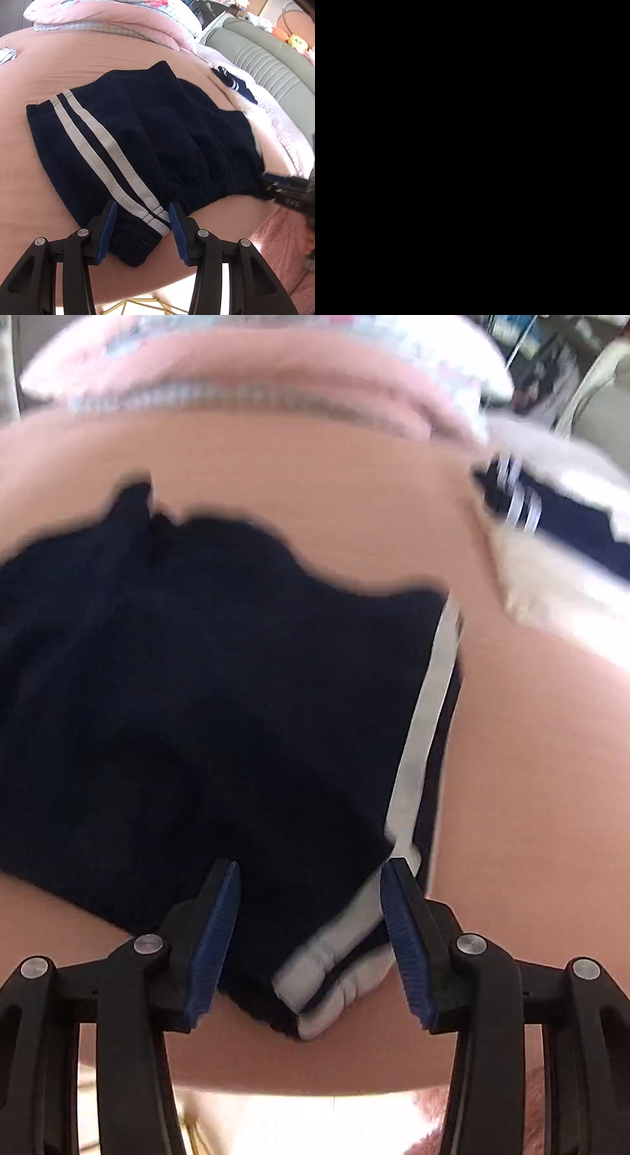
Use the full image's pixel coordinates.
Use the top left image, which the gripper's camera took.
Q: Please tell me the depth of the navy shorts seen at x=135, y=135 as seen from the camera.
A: It's about 15.2 centimetres away.
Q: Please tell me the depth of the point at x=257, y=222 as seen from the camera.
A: It's about 17.6 centimetres away.
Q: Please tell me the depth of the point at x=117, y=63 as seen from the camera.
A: It's about 29.1 centimetres away.
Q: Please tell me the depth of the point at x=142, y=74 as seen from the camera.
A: It's about 24.6 centimetres away.
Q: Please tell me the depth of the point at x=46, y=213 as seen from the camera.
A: It's about 9.1 centimetres away.
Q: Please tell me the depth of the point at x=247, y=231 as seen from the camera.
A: It's about 16.0 centimetres away.
